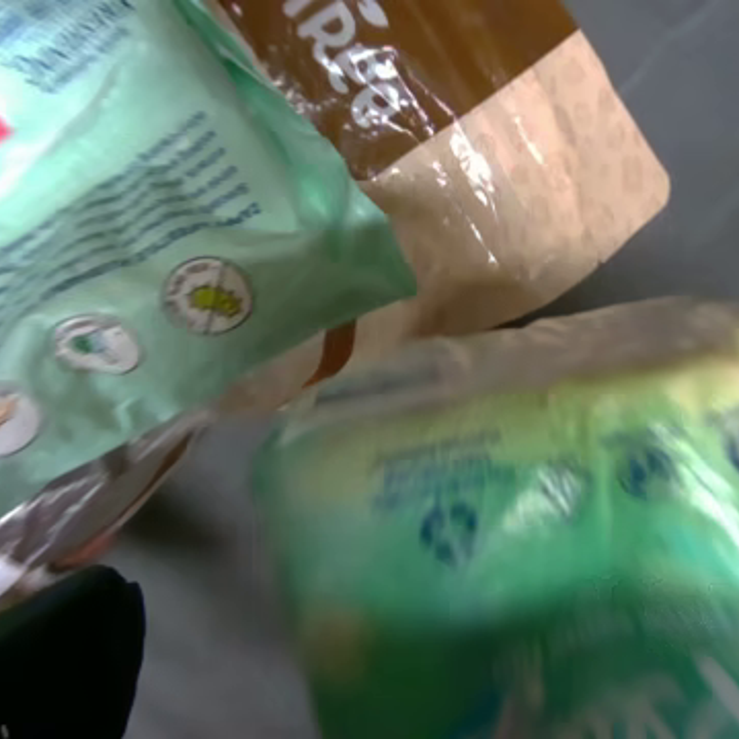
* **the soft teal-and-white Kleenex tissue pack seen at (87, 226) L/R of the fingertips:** Left
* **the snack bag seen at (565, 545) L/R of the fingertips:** Right
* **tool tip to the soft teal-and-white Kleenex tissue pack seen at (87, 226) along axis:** 2.9cm
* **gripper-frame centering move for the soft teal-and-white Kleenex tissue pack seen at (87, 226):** 5.4cm to the left; 4.8cm up
